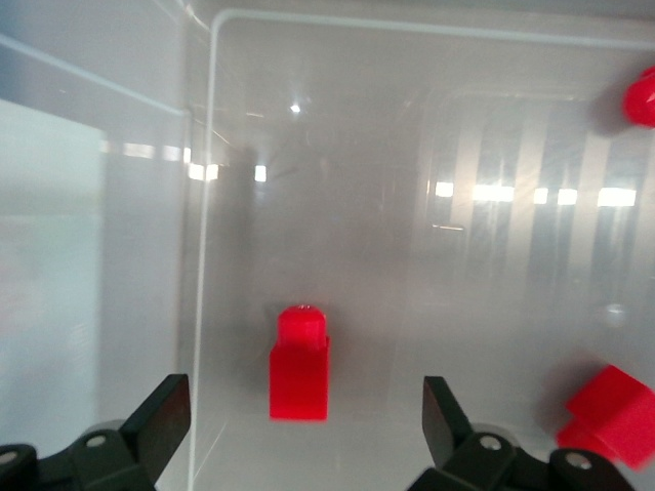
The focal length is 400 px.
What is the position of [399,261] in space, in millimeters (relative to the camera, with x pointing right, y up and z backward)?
(43, -10, -236)

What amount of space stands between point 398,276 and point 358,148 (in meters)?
0.079

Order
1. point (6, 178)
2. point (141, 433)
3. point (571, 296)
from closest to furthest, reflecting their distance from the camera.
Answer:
point (141, 433), point (6, 178), point (571, 296)

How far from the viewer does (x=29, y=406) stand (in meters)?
0.225

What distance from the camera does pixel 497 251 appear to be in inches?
9.17

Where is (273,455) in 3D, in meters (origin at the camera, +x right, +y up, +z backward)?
(-0.035, -0.134, -0.250)

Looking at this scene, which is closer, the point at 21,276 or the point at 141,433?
the point at 141,433

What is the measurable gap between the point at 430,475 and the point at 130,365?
22.3 centimetres

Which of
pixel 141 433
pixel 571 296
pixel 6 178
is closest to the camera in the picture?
pixel 141 433

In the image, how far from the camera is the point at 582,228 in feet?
0.753

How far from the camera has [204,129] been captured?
0.766 ft

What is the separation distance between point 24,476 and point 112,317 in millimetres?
165

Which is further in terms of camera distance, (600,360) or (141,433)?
(600,360)

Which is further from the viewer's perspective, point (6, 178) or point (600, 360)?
point (600, 360)

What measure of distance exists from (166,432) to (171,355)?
0.415ft

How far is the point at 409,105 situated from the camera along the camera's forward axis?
227 mm

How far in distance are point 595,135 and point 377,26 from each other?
0.139m

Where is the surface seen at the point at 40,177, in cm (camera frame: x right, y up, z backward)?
(-15.9, 3.7, -21.9)

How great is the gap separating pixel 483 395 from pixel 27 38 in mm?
345

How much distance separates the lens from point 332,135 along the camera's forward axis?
0.755 ft

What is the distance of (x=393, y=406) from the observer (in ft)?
0.802

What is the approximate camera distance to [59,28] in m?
0.231

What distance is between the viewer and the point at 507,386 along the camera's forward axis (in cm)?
24.1
